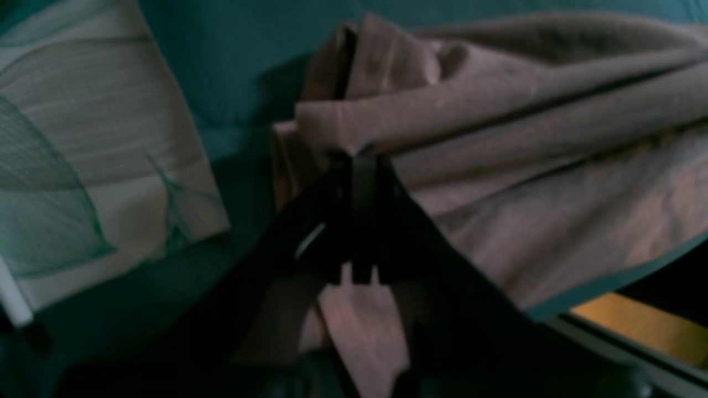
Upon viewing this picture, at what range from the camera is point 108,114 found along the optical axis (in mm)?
135

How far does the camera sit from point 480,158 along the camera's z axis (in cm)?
16.2

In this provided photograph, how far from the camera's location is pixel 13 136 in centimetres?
12.7

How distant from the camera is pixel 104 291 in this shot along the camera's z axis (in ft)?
0.470

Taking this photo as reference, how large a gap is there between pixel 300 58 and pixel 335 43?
20 millimetres

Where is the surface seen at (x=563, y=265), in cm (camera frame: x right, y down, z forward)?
(14.3, 4.4, 20.9)

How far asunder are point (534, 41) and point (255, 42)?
152mm

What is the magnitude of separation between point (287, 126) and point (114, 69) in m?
0.079

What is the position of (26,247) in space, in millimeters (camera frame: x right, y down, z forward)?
(-152, 20, 133)

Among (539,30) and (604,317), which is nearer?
(539,30)

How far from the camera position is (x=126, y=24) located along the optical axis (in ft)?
0.435

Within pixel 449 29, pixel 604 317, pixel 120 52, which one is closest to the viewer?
pixel 120 52

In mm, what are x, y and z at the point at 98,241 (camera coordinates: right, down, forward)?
(-123, 18, 140)

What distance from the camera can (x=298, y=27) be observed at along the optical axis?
151 millimetres

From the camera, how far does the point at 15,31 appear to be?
0.123m

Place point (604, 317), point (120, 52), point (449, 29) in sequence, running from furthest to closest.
point (604, 317) > point (449, 29) > point (120, 52)

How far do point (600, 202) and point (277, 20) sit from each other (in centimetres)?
23.4

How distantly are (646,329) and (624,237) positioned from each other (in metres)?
1.950

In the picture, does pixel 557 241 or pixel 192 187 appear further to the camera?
pixel 557 241

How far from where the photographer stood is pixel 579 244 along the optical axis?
0.211 m

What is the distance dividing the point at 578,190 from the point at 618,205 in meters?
0.037

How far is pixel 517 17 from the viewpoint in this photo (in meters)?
0.174

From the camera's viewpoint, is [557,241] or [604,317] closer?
[557,241]
